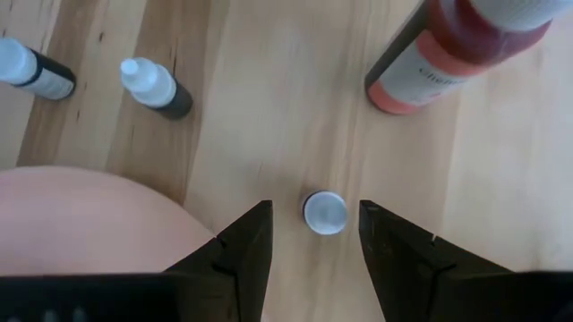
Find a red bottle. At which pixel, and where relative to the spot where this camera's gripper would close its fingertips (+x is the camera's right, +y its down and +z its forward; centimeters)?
(448, 45), offset (3.7, -5.4, -2.2)

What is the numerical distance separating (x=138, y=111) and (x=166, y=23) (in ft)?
0.163

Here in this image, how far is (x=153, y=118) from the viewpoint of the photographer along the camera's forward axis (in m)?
0.150

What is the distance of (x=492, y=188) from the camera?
15.6 cm

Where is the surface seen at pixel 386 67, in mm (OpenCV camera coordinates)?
(41, -41, 125)

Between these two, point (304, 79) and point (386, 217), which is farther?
point (304, 79)

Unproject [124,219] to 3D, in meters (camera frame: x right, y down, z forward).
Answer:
(-0.076, 0.026, 0.132)

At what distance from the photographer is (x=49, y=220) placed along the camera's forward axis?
0.431 feet

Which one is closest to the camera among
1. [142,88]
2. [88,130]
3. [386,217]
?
[386,217]

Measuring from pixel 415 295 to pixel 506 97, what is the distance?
14.8cm

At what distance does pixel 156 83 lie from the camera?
114 millimetres

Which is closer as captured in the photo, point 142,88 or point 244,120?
point 142,88

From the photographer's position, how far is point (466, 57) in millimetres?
88

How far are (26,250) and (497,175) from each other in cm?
23.9

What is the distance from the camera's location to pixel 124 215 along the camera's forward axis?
13.1 centimetres

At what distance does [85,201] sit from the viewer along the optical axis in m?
0.128

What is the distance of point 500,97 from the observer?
0.161 m

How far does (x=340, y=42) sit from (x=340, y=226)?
0.335 feet
